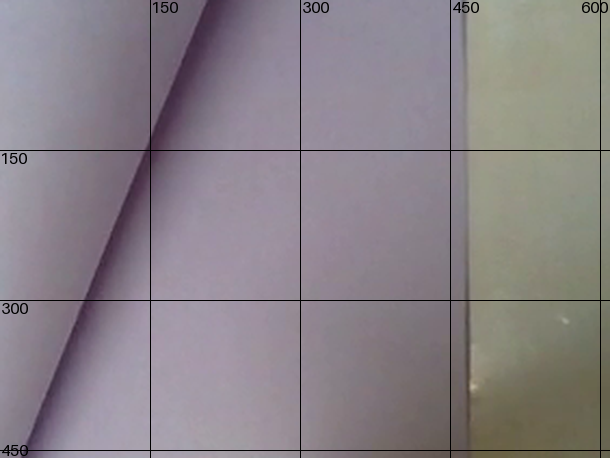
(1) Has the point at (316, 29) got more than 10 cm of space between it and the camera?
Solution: Nope.
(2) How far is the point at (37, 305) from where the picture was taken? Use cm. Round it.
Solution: 10 cm.
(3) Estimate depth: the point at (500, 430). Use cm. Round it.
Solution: 7 cm.
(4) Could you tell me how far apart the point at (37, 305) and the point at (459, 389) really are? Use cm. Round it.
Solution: 5 cm.
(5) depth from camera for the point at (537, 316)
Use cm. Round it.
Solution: 7 cm.
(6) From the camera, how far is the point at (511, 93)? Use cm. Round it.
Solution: 7 cm.
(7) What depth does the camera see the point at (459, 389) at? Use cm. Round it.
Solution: 7 cm.
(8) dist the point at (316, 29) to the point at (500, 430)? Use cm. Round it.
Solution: 4 cm.
